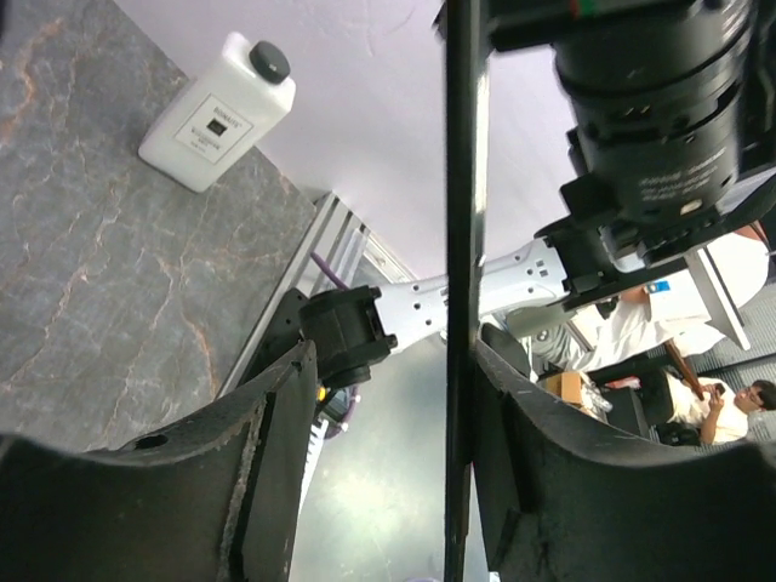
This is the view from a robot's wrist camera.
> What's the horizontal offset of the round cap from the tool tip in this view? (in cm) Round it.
Estimate: 11 cm to the left.
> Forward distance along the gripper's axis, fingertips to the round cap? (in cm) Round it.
About 34 cm, forward only.
